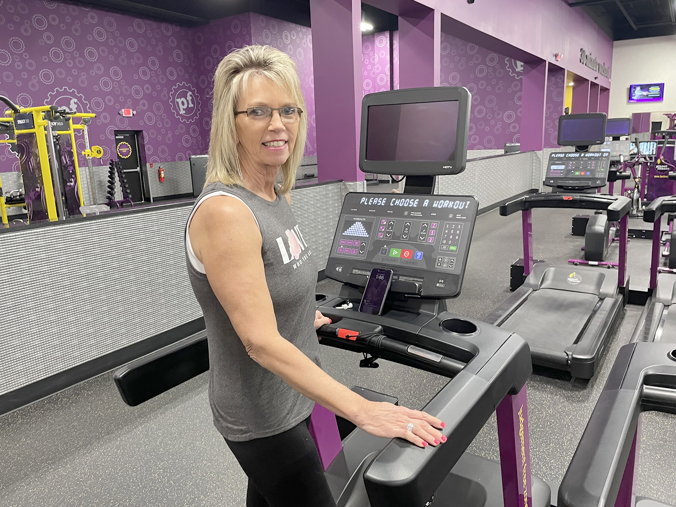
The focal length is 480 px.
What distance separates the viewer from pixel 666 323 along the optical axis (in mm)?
2857

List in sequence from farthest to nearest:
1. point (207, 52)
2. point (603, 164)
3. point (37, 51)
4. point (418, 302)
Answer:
point (207, 52), point (37, 51), point (603, 164), point (418, 302)

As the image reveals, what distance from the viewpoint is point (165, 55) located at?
27.9ft

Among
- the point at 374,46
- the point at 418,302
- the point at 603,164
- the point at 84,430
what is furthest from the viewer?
the point at 374,46

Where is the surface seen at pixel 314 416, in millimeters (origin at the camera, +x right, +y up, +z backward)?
(-67, -455, -1355)

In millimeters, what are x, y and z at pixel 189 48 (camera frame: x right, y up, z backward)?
(-2737, 3765, -8906)

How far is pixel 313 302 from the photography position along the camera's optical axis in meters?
1.13

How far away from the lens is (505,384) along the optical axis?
1080mm

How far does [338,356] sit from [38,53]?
6584 mm

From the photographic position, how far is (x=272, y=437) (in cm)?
103

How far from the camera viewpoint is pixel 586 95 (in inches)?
527

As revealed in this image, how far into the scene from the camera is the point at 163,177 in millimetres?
8547

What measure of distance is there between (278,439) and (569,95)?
19.5 metres

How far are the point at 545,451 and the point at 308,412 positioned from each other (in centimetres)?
139

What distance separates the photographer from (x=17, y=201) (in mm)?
5430

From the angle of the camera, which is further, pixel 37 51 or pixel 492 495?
pixel 37 51

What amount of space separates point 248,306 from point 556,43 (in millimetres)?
11022

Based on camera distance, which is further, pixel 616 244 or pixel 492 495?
pixel 616 244

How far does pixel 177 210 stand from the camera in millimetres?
3156

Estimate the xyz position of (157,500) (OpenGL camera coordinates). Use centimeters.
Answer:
(-68, -94, -184)

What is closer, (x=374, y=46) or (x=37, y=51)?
(x=37, y=51)

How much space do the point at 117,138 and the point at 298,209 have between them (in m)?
4.91

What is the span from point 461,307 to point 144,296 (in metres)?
2.25
